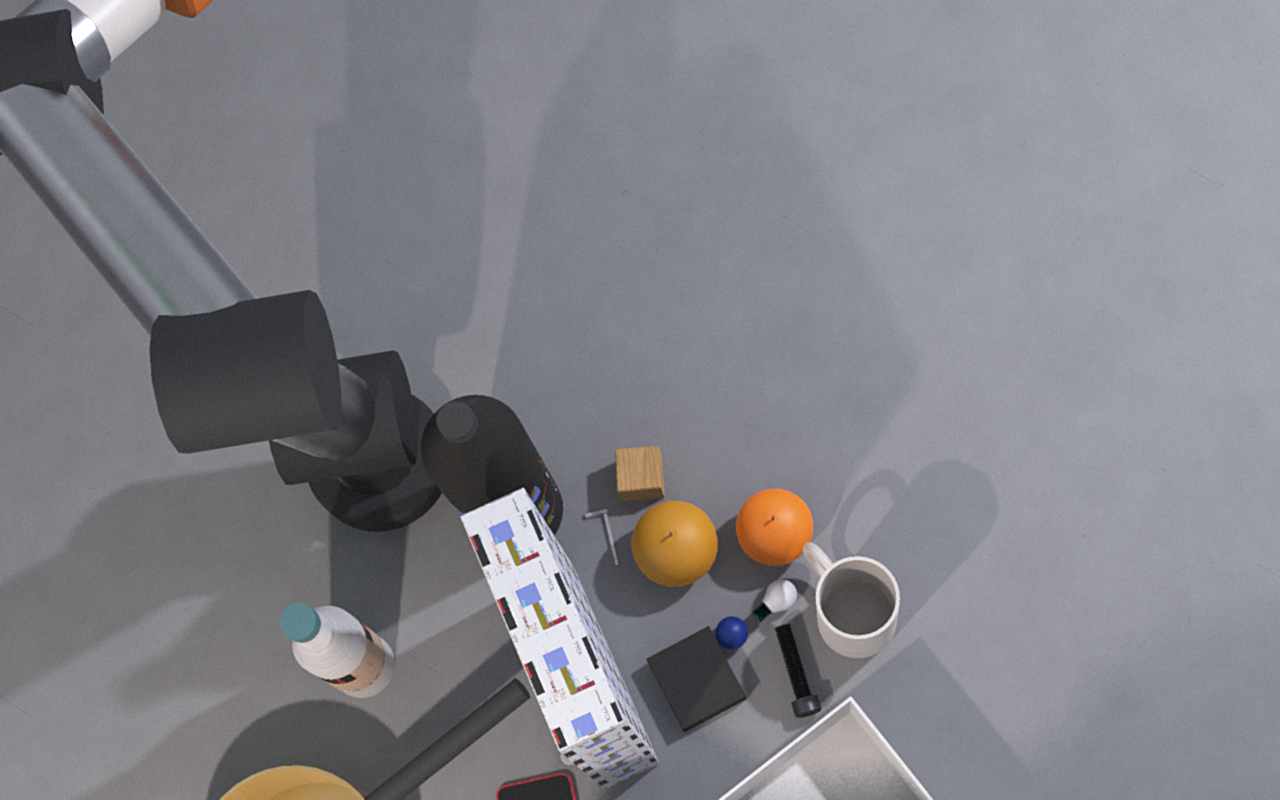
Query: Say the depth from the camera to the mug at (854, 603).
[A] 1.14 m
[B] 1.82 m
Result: B
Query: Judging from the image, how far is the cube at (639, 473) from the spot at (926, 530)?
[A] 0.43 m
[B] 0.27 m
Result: B
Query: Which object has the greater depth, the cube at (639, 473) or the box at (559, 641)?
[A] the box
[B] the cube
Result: B
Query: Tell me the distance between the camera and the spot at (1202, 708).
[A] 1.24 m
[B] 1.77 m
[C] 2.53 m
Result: B
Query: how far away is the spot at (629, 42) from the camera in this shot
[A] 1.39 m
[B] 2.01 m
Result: B
